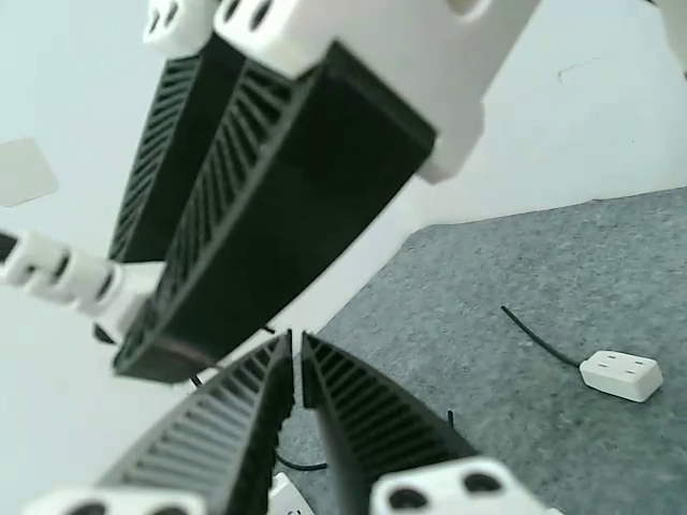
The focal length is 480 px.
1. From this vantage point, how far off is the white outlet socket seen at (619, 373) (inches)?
14.4 in
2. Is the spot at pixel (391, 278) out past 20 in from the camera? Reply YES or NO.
YES
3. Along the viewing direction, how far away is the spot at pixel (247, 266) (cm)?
7.2 cm
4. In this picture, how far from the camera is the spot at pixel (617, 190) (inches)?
25.3 in
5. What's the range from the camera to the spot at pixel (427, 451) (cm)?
8.1 cm
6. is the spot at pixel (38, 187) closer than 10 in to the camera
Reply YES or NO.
NO
